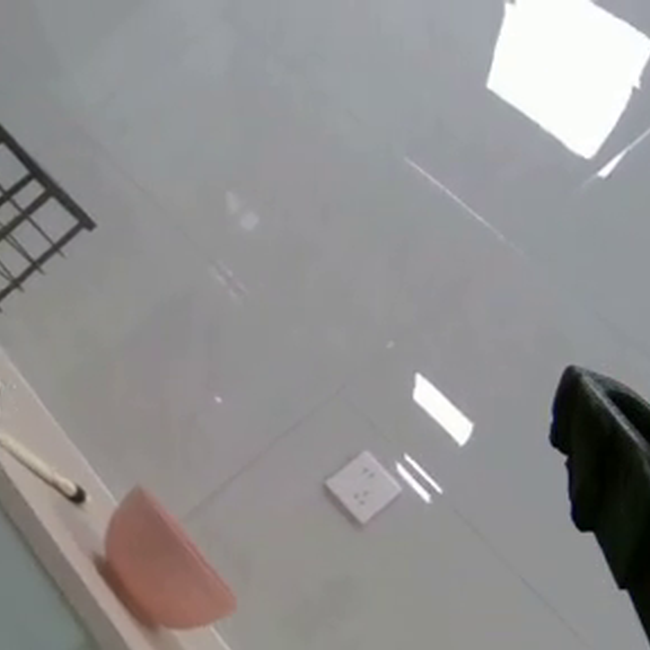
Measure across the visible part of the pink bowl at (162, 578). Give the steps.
Physical span ≈ 12.1 cm
Edge pixels: (112, 514), (200, 626)
Apparent span = √((200 − 112)² + (626 − 514)²) = 142 px
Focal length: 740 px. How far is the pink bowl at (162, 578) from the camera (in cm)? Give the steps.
Distance = focal length × physical span / apparent span = 740 × 12.1 / 142 = 63.1 cm
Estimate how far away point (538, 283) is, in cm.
119.9
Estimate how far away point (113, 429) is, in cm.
125.8
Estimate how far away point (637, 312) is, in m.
1.151
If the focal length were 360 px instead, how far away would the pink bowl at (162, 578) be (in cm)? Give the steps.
Distance = focal length × physical span / apparent span = 360 × 12.1 / 142 = 30.7 cm
